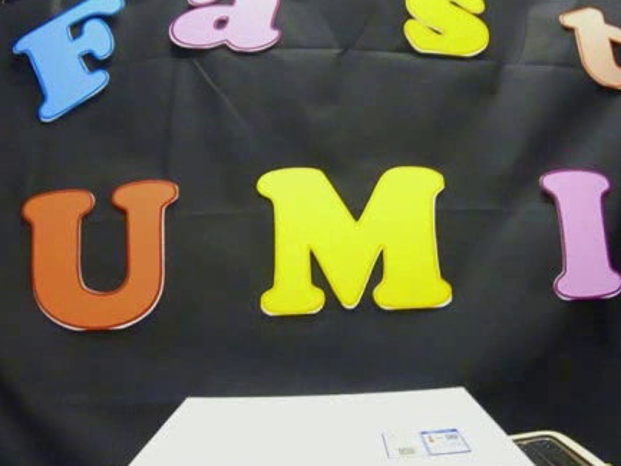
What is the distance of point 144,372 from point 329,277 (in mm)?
372

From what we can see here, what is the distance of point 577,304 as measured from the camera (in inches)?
30.26

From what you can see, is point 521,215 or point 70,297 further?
point 521,215

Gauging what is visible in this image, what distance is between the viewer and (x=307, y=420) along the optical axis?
1.559ft

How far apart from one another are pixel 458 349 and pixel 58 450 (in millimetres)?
788

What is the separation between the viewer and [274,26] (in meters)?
0.833

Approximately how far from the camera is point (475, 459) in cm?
34.0

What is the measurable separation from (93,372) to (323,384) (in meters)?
0.413

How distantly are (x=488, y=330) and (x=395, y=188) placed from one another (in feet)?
1.105

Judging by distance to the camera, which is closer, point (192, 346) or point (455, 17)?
point (192, 346)

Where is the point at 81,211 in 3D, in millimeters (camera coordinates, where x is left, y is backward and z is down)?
(412, -760, -64)

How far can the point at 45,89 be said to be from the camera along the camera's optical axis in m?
0.780

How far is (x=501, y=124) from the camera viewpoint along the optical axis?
83.6 cm

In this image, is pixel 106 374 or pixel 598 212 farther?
pixel 598 212

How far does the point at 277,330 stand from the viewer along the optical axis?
0.761 meters

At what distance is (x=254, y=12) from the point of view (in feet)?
2.727

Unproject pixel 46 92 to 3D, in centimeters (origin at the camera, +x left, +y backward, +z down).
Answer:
(52.8, -78.0, -35.4)

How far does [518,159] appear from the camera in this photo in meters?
0.825

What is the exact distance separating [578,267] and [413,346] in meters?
0.374

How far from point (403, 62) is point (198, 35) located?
1.313ft

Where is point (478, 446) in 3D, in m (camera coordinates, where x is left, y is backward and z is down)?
(-0.158, -0.366, 0.224)
